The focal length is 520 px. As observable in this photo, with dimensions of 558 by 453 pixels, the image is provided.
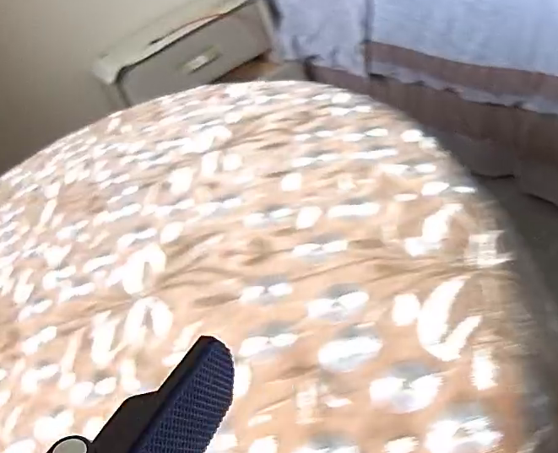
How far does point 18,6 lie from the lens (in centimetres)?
134.1

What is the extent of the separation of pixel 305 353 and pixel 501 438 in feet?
0.323

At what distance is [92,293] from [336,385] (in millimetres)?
200

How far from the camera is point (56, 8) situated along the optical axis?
1405mm

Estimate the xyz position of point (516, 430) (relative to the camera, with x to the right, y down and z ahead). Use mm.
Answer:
(79, 74, 160)

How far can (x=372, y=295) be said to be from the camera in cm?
24.1

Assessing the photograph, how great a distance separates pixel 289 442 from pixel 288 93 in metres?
0.334

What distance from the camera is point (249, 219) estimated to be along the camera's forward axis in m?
0.332

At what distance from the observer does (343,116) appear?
0.389m

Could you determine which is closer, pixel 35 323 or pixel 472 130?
pixel 35 323

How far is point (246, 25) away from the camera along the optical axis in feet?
4.529

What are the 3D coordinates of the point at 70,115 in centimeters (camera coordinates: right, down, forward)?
(-69.0, -33.4, 155.4)

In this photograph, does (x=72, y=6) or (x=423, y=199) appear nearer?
(x=423, y=199)

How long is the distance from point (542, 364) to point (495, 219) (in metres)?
0.094

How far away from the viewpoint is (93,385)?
272 mm

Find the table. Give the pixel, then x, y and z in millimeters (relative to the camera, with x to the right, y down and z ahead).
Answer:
(268,278), at (-6, 28, 282)

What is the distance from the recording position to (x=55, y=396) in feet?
0.911

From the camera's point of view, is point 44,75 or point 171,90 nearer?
point 171,90
